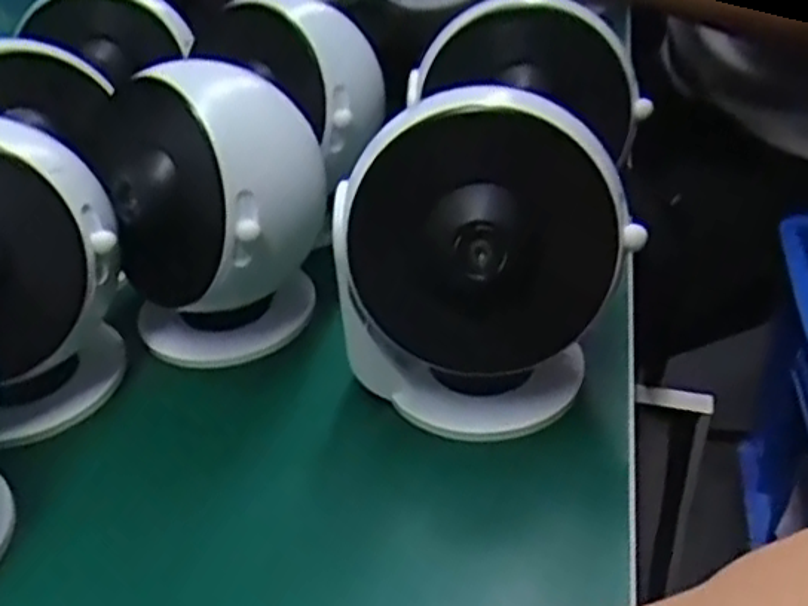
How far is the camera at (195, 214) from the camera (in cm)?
37.8
